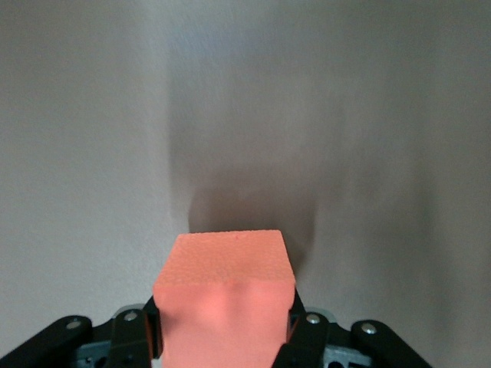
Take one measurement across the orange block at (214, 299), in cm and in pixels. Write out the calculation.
Real size ≈ 5.7 cm
Edge pixels: (154, 299), (293, 299)
Apparent size = 293 - 154 = 139 px
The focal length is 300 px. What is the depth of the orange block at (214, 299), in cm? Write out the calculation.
Distance from the camera = focal length · real size / apparent size = 300 · 5.7 / 139 = 12.3 cm
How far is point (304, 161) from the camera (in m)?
0.175
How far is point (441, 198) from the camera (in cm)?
18.1
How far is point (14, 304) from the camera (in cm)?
19.4
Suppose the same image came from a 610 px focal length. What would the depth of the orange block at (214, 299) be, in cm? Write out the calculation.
Distance from the camera = focal length · real size / apparent size = 610 · 5.7 / 139 = 25.0 cm
